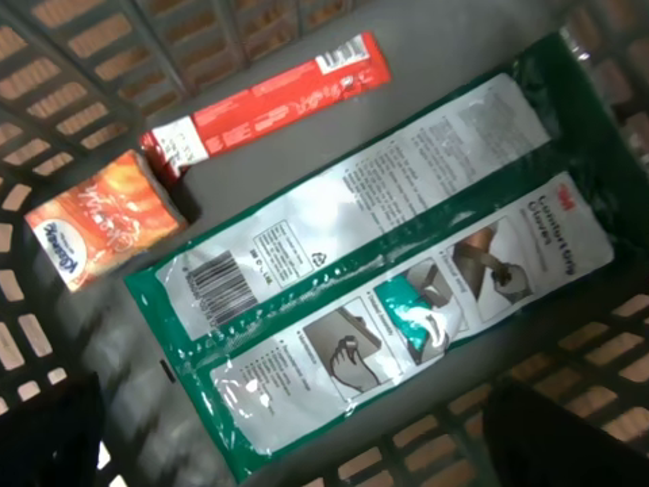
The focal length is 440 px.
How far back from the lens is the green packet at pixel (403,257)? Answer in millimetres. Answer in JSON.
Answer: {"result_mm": 260}
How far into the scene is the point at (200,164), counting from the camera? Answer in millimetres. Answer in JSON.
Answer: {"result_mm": 268}
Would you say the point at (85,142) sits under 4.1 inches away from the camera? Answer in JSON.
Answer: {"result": false}
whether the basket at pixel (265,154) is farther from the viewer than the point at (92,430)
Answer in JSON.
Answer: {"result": true}
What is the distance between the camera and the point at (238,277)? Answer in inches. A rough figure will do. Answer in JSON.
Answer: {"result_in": 10}
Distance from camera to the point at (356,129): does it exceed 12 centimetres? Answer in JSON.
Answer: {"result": true}
